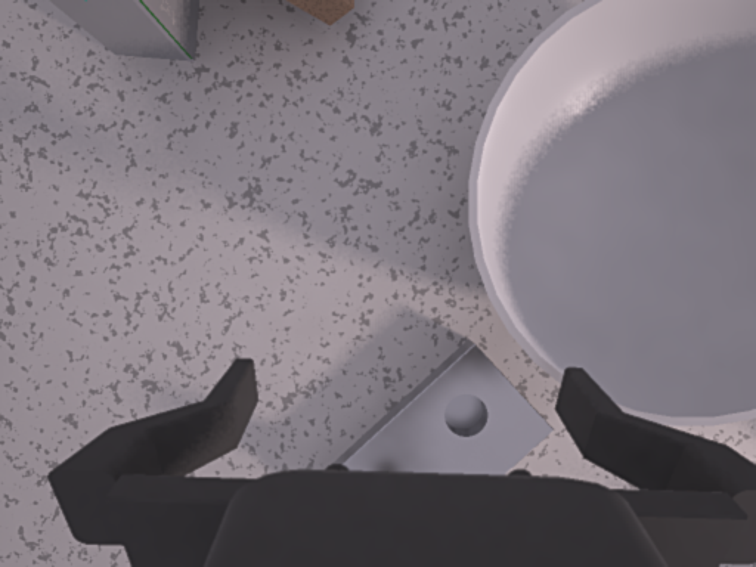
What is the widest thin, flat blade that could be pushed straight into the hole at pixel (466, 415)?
1.9 centimetres.
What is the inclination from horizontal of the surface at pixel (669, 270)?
9 degrees.
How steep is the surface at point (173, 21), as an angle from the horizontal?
90 degrees.
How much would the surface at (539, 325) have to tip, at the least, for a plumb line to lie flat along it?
37 degrees.
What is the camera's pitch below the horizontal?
88 degrees.
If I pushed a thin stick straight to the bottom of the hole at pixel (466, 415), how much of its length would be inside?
0.9 centimetres.
